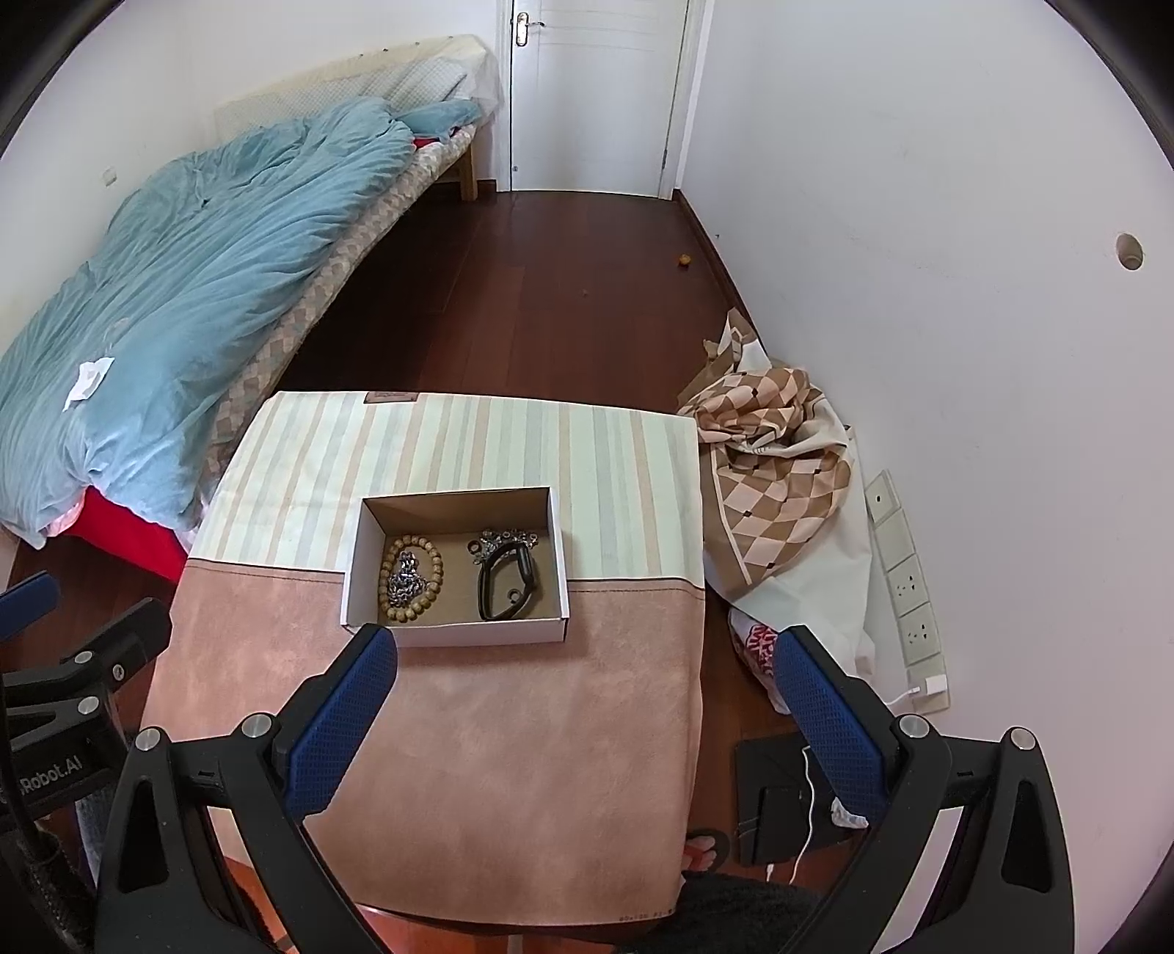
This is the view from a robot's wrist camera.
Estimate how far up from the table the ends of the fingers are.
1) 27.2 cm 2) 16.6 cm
1
